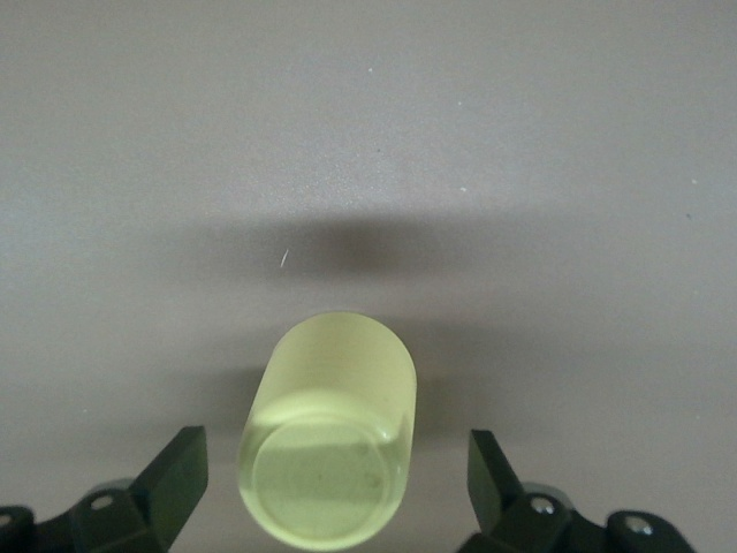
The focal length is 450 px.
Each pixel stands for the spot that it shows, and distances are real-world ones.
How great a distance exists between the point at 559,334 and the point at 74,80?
26.5cm

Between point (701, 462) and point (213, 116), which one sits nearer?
point (213, 116)

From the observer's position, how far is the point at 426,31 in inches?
8.07

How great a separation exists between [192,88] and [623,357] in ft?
0.818

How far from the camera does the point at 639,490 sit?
0.234m

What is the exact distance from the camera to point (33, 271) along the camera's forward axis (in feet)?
0.724

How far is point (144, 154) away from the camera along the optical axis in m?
0.213

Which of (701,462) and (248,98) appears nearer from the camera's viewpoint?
(248,98)

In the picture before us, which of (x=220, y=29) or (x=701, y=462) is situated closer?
(x=220, y=29)

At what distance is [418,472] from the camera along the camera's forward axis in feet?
0.766

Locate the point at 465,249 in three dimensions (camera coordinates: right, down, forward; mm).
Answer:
(46, -14, 218)

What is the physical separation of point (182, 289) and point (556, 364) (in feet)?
0.630

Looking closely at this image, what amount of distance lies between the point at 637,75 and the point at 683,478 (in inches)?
8.12

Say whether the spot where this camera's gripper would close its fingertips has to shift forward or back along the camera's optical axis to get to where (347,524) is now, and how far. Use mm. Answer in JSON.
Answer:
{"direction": "back", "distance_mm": 19}

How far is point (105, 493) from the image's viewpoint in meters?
0.110

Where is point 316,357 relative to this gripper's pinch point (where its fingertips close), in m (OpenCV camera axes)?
(-0.010, -0.030, 0.005)

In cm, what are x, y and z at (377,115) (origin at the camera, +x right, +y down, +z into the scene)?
(0.3, -7.7, 21.0)

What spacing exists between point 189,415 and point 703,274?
0.883 ft

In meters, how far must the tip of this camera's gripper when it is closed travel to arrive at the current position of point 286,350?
0.044

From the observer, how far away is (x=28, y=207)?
217mm

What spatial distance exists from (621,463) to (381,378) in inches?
6.08

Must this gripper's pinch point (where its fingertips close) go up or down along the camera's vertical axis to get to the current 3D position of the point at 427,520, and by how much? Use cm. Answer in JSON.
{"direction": "down", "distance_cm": 7.0}

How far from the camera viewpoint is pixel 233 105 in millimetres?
210

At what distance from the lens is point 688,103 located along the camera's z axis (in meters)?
0.208

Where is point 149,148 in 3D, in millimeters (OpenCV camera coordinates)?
(-107, -63, 213)
